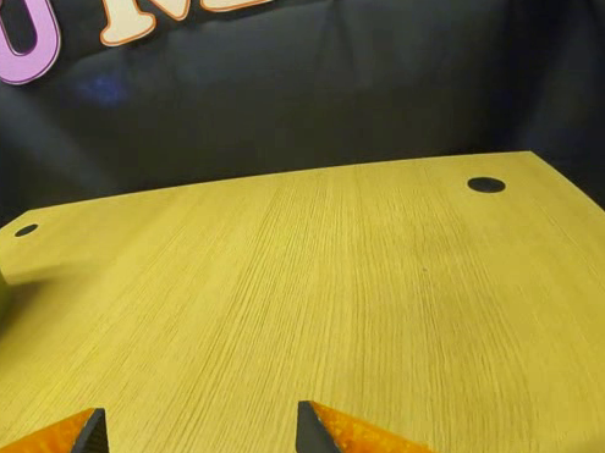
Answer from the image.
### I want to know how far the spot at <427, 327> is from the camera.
30.7 cm

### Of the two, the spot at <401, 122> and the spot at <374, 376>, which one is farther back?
the spot at <401, 122>

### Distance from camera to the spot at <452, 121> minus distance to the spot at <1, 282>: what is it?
26.3 cm

